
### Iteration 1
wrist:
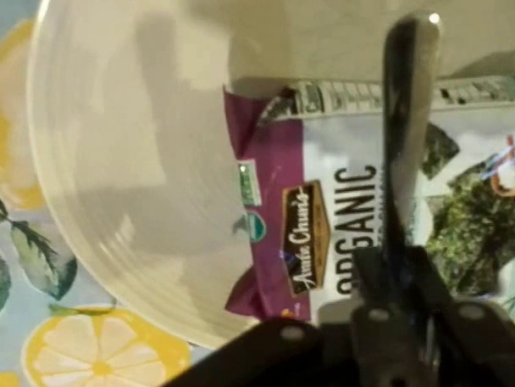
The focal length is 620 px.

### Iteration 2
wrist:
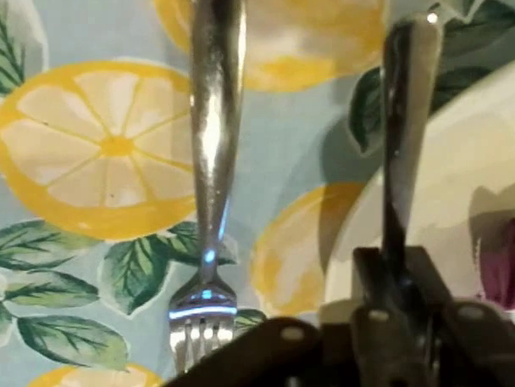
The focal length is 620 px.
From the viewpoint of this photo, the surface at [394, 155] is one hundred forty-four millimetres away.
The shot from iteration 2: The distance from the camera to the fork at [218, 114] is two hundred one millimetres.
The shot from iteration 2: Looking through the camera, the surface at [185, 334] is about two hundred seventy-six millimetres away.
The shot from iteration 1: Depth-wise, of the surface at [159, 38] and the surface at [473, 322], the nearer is the surface at [473, 322].
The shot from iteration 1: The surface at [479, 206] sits two hundred ten millimetres from the camera.
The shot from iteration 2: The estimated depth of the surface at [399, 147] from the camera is one hundred forty-two millimetres.
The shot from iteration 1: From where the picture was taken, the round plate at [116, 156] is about two hundred nineteen millimetres away.
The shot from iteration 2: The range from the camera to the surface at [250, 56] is one hundred ninety-nine millimetres.
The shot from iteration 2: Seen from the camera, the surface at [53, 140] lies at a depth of two hundred nine millimetres.
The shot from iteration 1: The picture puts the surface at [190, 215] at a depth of two hundred forty-three millimetres.
